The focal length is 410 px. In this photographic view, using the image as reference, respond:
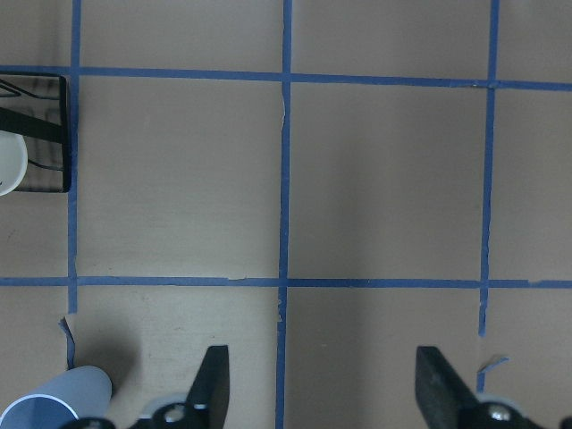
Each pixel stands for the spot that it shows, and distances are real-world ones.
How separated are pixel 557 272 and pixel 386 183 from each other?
23.5cm

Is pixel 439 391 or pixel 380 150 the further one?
pixel 380 150

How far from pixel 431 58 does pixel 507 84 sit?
9.7cm

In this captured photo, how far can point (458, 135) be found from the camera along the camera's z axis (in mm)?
492

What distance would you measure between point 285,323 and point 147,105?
29.8 cm

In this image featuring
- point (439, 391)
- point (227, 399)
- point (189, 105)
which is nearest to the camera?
point (439, 391)

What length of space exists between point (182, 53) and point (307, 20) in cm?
15.0

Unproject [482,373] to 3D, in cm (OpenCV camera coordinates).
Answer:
(23.4, 19.0, 50.0)

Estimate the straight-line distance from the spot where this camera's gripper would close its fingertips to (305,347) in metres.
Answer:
0.34

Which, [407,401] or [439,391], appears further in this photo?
[407,401]

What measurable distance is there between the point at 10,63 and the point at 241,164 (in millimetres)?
284

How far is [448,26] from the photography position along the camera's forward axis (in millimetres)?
489

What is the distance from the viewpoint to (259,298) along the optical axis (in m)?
0.49

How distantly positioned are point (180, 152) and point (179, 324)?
0.20 m

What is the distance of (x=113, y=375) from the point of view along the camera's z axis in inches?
18.95

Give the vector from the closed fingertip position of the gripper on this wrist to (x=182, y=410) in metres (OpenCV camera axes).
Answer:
(-0.040, -0.007, -0.052)

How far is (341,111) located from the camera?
1.593 feet

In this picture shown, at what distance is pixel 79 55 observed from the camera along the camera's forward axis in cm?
47.0

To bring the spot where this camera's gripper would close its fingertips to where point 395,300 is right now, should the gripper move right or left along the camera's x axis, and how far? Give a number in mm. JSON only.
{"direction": "right", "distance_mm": 115}

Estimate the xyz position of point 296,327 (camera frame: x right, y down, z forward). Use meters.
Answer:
(0.009, 0.131, 0.489)

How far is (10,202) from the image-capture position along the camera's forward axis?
1.543ft

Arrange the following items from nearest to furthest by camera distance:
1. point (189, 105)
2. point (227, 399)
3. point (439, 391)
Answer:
point (439, 391) → point (227, 399) → point (189, 105)

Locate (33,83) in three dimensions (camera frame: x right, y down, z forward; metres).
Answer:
(-0.285, -0.148, 0.462)

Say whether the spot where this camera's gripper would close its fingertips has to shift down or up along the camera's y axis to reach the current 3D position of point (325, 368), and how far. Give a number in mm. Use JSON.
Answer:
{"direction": "down", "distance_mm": 123}

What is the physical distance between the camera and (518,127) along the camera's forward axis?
49.5 cm

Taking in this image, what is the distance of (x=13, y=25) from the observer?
0.47m

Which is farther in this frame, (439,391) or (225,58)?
(225,58)
